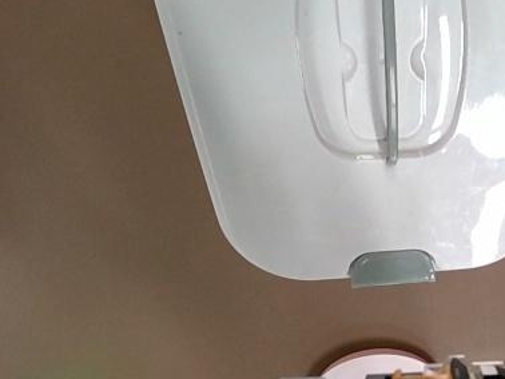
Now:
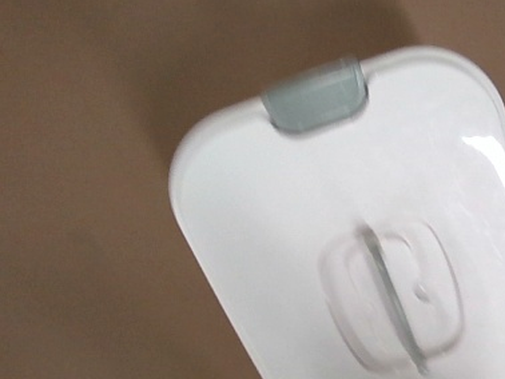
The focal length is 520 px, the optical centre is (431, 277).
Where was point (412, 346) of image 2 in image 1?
[387, 128]
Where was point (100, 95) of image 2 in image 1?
out of view
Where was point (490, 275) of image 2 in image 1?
out of view
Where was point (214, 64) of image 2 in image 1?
out of view
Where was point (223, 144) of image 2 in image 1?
out of view
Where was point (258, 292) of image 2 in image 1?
out of view
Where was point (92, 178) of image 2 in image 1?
out of view
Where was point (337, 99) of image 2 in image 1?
out of view
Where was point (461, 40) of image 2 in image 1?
out of view
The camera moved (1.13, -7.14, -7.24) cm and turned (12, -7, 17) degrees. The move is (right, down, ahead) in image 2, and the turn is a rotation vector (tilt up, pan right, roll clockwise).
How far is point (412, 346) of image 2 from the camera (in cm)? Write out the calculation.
Same point in image 1: (387, 128)
Lens distortion: small
With the camera's turn undone = (387, 128) rotated by (-12, 7, -17) degrees = (426, 249)
Disparity in y = 249 − 346 = -97 px
Pixels from centre = 249 − 277 = -28 px
Depth = (focal length × move down − pixels from centre × move ahead) ÷ disparity = (520 × (-7.14) − (-28) × (-7.24)) ÷ (-97) = (-3712.8 − 202.72) ÷ (-97) = -3915.52 ÷ (-97) = 40.4 cm
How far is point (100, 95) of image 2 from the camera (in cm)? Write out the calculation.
Same point in image 1: out of view, so can't triangulate
Estimated depth ≈ 44.0 cm
